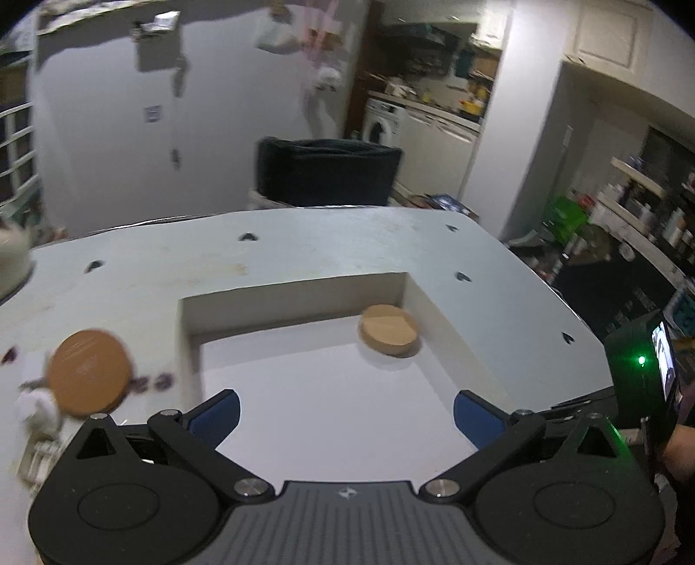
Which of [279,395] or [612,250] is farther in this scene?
[612,250]

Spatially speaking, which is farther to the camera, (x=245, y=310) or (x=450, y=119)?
(x=450, y=119)

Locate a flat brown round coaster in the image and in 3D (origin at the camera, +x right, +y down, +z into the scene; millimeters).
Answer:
(89, 372), at (-252, 54, 241)

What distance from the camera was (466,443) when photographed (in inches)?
11.16

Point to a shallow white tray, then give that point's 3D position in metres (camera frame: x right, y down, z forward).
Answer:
(287, 296), at (-0.065, -0.023, 0.348)

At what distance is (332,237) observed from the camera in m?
0.53

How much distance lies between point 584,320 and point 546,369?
4.322ft

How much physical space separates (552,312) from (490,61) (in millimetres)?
2506

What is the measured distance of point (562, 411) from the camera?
0.793 ft

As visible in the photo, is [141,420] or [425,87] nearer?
[141,420]

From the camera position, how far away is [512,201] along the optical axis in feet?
5.13

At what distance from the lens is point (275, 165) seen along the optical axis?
654 millimetres

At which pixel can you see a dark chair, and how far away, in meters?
(326, 176), 0.717 meters

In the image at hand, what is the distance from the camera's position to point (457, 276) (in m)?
0.51

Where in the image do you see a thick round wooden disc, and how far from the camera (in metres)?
(388,330), 0.359 metres

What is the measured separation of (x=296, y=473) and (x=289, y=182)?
0.64m

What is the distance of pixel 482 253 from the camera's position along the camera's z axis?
593 mm

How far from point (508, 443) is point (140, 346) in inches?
13.76

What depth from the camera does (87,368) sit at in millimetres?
242

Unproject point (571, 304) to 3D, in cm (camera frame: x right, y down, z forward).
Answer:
(116.2, -6.6, 139.0)

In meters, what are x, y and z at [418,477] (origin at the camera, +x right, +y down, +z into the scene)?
(0.061, 0.138, 0.252)
